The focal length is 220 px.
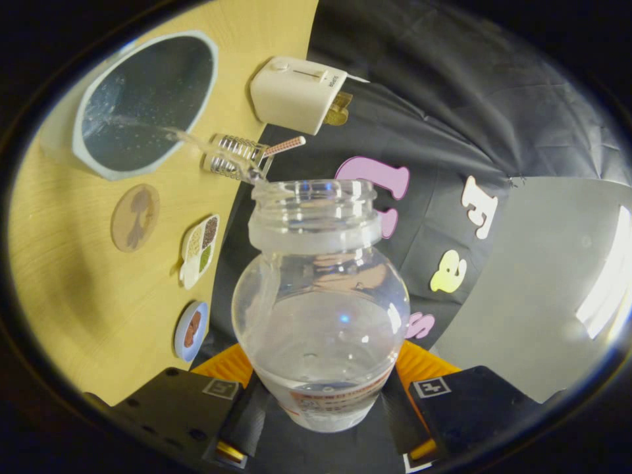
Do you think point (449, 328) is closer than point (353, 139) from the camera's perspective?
No

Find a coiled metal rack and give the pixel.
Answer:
(232, 156)

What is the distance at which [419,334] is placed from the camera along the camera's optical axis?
3.368 feet

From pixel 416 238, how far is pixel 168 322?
36.08 inches

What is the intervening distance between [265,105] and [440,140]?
0.840 m

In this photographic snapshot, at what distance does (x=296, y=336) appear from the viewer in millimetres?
63

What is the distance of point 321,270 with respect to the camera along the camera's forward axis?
6.6cm

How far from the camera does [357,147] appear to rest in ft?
2.412

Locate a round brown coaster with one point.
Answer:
(135, 217)

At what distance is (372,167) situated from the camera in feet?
2.495

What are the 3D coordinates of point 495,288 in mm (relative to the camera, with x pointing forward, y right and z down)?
(1029, 1190, 380)

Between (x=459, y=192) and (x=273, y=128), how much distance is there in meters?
0.894

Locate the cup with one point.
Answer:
(143,105)

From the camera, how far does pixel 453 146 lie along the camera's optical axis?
0.801m

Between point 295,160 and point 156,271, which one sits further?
point 295,160

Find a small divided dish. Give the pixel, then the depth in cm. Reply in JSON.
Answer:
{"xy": [200, 250], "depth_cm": 37.8}

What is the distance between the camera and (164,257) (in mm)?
265

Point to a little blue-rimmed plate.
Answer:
(191,330)

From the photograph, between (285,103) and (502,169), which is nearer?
(285,103)

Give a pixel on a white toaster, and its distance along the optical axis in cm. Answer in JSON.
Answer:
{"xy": [296, 94], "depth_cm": 28.5}

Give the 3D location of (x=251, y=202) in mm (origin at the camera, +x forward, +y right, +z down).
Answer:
(710, -221, -136)

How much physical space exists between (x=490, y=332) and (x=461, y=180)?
127.5cm

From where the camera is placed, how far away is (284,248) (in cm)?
6.7
